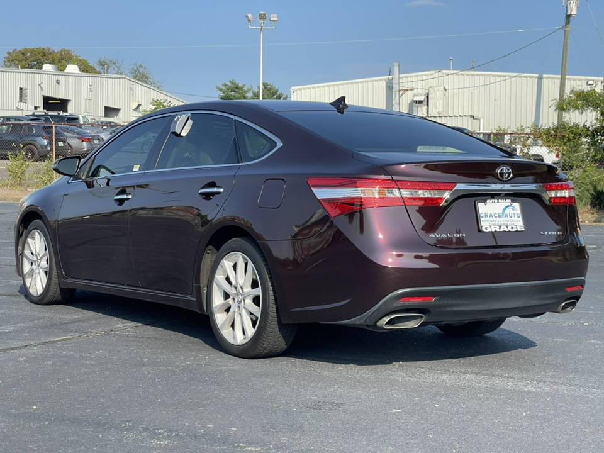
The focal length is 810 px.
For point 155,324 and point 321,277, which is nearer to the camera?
point 321,277

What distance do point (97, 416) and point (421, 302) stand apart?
1771 millimetres

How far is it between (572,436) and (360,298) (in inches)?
50.3

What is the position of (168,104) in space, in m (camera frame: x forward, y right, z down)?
(32.84, -5.41, -4.97)

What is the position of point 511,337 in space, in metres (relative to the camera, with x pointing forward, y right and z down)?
(5.84, 1.52, 0.80)

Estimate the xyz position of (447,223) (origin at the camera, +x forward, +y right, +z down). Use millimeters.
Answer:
(4422, 794, -19)

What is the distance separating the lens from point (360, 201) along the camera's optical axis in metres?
4.33

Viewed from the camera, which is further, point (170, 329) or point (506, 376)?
point (170, 329)

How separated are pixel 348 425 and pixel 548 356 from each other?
2007mm

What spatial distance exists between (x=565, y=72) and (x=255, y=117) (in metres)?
33.7

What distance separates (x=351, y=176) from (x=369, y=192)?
0.14 m

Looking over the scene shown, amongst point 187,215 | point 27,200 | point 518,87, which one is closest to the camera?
point 187,215

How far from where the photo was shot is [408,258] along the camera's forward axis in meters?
4.31

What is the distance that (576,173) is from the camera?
1831cm

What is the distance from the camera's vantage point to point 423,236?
4.37m

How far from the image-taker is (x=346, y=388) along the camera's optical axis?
4410mm

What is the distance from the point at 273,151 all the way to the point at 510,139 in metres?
16.1

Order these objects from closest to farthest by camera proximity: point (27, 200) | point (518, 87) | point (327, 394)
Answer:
point (327, 394), point (27, 200), point (518, 87)

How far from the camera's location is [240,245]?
195 inches

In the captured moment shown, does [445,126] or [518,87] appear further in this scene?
[518,87]

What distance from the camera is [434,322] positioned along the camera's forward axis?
452cm

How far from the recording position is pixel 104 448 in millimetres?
3486

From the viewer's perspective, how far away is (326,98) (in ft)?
161
